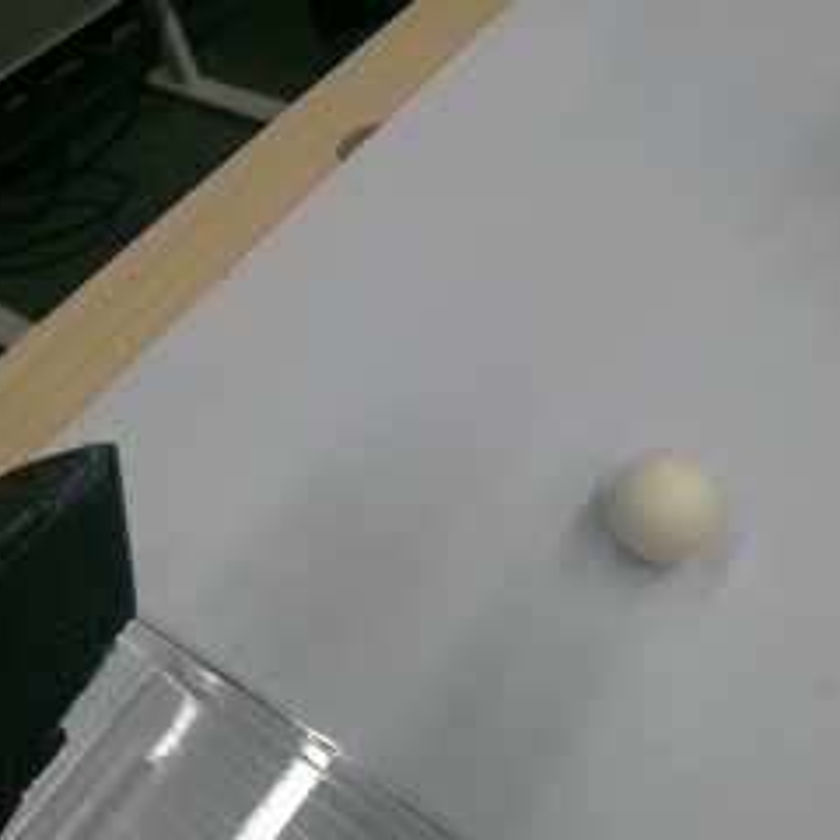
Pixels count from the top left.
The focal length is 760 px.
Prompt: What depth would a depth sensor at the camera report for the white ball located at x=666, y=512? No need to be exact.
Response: 10 in

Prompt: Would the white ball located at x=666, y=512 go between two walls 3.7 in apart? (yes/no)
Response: Yes

